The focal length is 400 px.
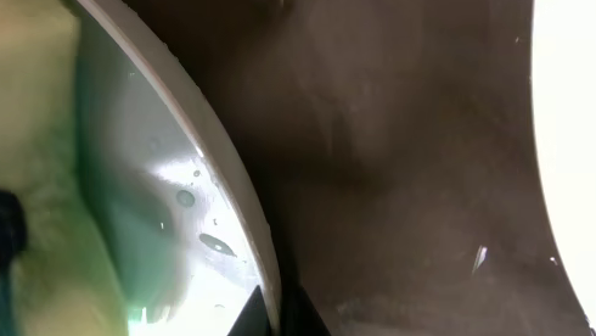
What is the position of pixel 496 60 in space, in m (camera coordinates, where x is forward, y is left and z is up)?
(0.064, -0.032, 0.017)

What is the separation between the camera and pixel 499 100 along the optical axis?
0.066 m

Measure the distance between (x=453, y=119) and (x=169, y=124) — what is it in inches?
2.27

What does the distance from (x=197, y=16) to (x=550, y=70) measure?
6.3cm

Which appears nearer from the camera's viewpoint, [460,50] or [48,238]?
[460,50]

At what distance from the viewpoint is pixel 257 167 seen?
85 millimetres

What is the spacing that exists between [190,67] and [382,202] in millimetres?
48

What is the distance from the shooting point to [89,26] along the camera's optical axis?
0.267ft

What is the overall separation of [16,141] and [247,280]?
0.064 m

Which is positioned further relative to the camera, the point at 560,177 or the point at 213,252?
the point at 213,252

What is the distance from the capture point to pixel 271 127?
0.264ft

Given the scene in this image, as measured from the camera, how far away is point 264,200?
0.288 ft

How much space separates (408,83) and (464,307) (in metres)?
0.049

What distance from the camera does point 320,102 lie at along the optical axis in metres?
0.075

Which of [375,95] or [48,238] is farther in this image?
[48,238]

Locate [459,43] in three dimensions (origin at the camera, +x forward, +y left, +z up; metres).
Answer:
(0.065, -0.026, 0.020)

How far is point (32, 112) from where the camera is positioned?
8.7 centimetres

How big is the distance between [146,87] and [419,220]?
0.207 feet

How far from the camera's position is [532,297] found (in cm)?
7.9

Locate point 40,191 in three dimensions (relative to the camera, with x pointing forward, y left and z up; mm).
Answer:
(95, 64, -6)

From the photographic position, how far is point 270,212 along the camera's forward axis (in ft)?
0.291
